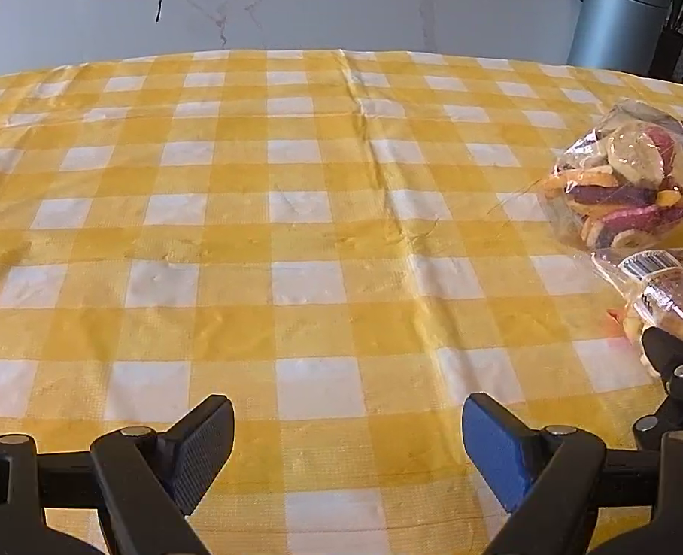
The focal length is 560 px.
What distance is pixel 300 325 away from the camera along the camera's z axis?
224 millimetres

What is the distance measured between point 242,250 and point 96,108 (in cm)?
19.2

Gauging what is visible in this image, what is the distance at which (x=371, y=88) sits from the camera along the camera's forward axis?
1.306 feet

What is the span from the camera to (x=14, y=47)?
48.89 inches

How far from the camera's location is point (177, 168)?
0.301 metres

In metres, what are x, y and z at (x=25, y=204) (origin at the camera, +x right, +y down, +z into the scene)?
(-0.172, -0.039, 0.269)

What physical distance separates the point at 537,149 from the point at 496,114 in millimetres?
50

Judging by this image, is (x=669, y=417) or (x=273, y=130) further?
(x=273, y=130)

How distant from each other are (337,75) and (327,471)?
32.2cm

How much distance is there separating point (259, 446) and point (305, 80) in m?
0.300

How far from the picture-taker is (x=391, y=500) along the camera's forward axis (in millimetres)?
171

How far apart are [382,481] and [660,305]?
13.0cm

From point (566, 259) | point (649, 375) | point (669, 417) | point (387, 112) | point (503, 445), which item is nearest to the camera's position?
point (503, 445)

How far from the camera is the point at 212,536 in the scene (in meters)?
0.157

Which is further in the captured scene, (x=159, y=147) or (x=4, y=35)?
(x=4, y=35)

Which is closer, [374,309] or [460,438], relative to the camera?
[460,438]

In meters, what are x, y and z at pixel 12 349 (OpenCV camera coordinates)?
(-0.135, 0.030, 0.200)

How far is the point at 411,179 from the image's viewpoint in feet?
1.019

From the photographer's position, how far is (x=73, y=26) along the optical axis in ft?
4.094

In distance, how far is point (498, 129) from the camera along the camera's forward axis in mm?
368

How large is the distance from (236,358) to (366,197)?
0.124 meters

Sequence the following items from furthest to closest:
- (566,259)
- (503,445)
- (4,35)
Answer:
(4,35) → (566,259) → (503,445)

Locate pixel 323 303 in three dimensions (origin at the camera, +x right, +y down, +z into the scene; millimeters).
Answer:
(-8, 11, 234)
